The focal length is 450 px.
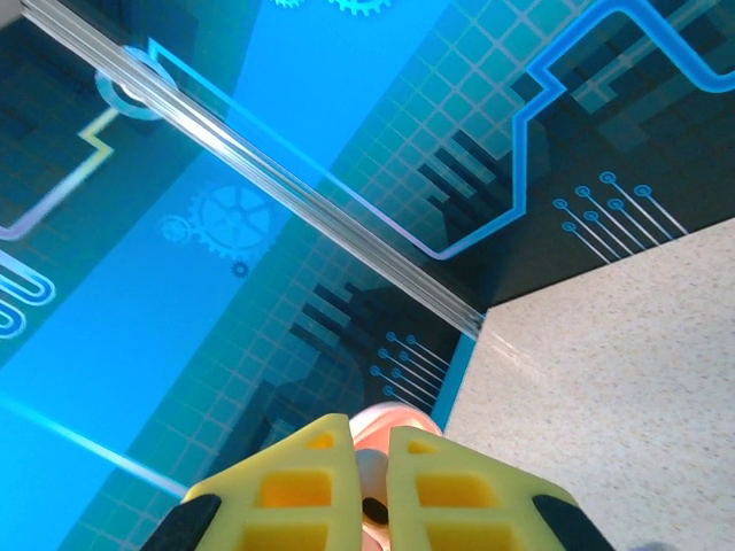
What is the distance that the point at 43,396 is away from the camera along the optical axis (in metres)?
0.590

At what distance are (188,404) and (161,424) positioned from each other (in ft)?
0.146

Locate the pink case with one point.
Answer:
(389, 419)

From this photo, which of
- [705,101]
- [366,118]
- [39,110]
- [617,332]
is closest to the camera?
[705,101]

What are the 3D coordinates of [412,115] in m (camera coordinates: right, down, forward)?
(0.059, -0.224, 0.609)

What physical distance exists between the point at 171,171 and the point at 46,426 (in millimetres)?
423

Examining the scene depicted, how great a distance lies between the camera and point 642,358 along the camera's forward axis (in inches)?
19.78

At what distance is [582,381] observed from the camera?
1.830 feet

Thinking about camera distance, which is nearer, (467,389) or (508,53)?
(508,53)

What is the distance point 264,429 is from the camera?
27.55 inches

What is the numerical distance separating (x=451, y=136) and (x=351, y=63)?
163mm

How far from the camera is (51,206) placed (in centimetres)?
66.3

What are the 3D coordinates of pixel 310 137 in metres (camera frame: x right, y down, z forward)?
(-0.095, -0.233, 0.730)

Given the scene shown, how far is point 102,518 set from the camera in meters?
0.578

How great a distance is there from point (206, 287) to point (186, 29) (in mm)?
393

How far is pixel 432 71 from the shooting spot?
547mm

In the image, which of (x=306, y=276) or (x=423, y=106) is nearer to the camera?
(x=423, y=106)

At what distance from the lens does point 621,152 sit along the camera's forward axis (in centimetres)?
51.7
